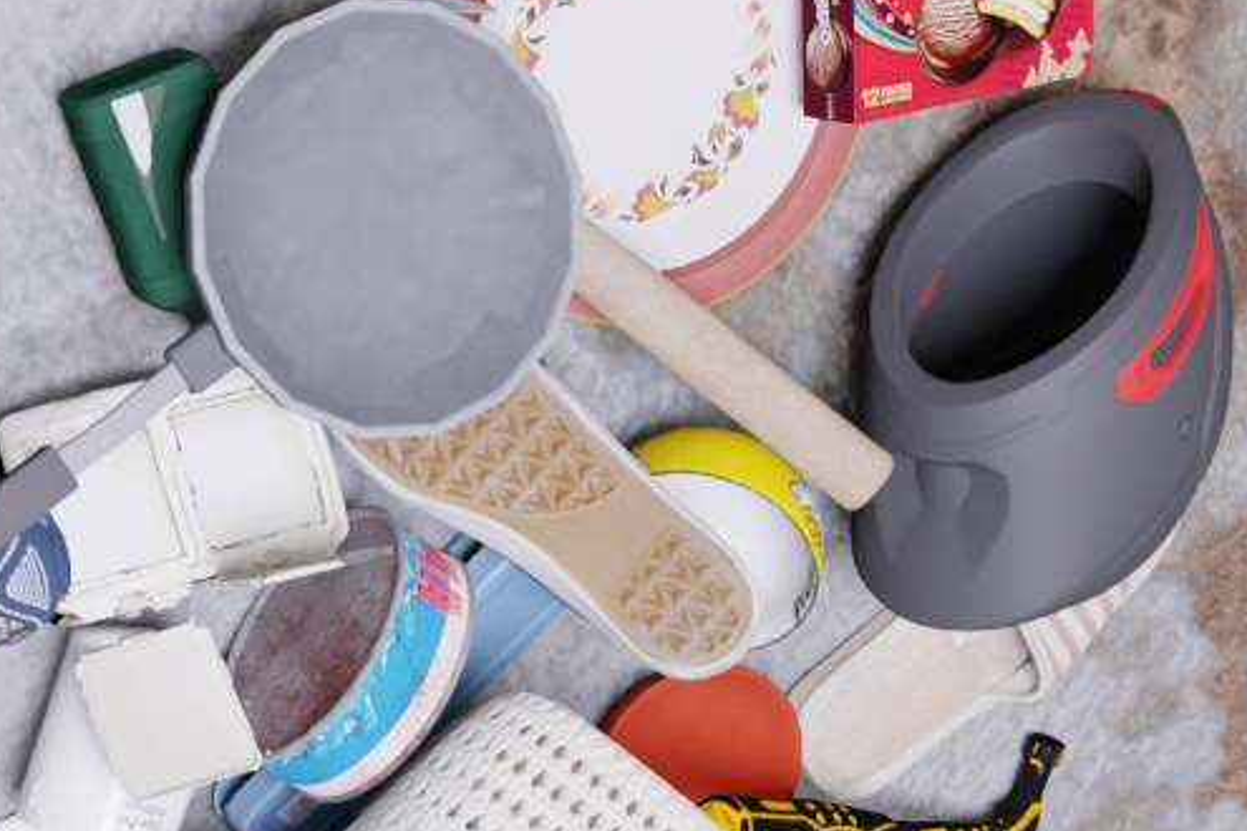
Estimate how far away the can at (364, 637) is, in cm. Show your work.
Opposite edges: (422, 538), (265, 774)
Real size parallel to the image plane ~ 12.9 cm
Size in the image = sqrt((422 - 265)**2 + (774 - 538)**2) = 283 px
Focal length ~ 2310 px
Distance = focal length * real size / size in the image = 2310 * 12.9 / 283 = 105.3 cm
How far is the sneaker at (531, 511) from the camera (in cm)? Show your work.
Opposite edges: (347, 437), (747, 648)
Real size parallel to the image plane ~ 20.6 cm
Size in the image = sqrt((747 - 347)**2 + (648 - 437)**2) = 452 px
Distance = focal length * real size / size in the image = 2310 * 20.6 / 452 = 105.3 cm
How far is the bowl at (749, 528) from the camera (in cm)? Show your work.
Opposite edges: (661, 431), (784, 636)
Real size parallel to the image plane ~ 11.6 cm
Size in the image = sqrt((784 - 661)**2 + (636 - 431)**2) = 239 px
Distance = focal length * real size / size in the image = 2310 * 11.6 / 239 = 112.1 cm
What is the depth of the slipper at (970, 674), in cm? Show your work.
Opposite edges: (802, 760), (1166, 548)
Real size parallel to the image plane ~ 22.3 cm
Size in the image = sqrt((1166 - 802)**2 + (760 - 548)**2) = 421 px
Distance = focal length * real size / size in the image = 2310 * 22.3 / 421 = 122.4 cm
